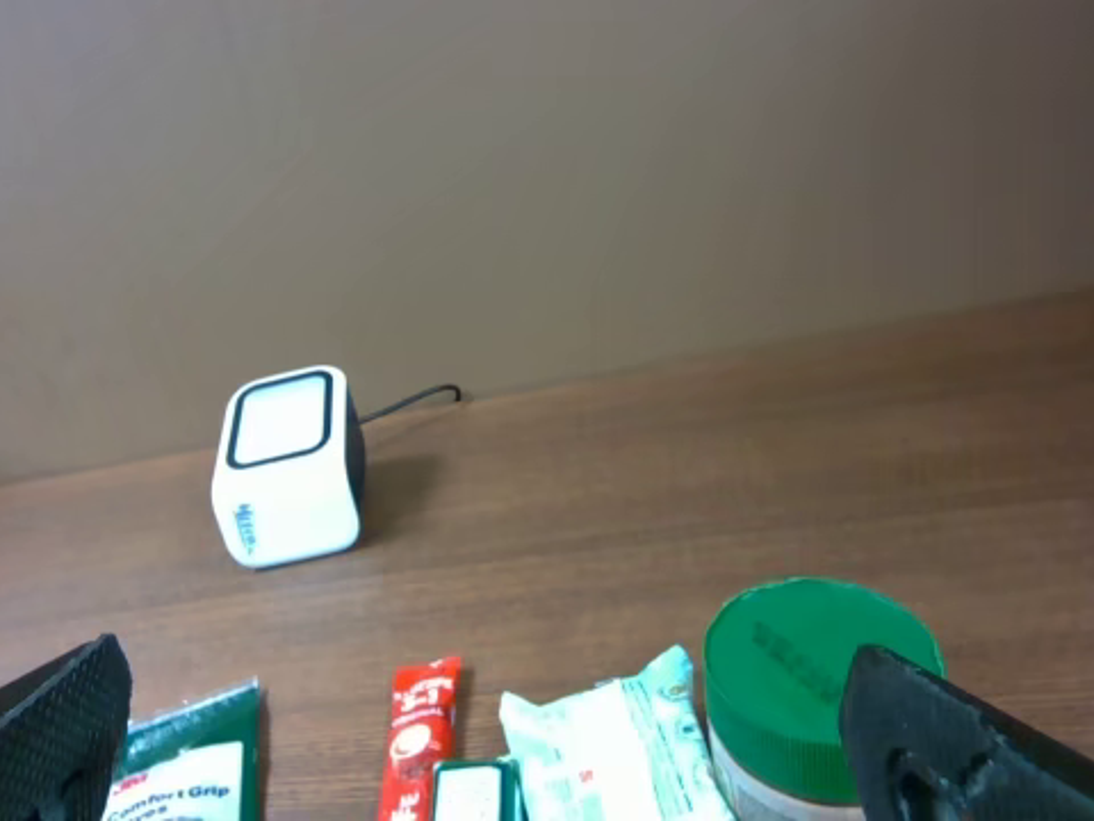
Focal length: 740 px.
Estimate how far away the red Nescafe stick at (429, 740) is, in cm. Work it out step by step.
True size ≈ 2.8 cm
Edges: (389, 735), (452, 743)
Size in pixels = sqrt((452 - 389)^2 + (743 - 735)^2) = 64 px
Depth = focal length * true size / size in pixels = 740 * 2.8 / 64 = 32.4 cm
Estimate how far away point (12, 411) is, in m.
0.687
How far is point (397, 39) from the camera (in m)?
0.518
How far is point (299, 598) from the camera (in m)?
0.441
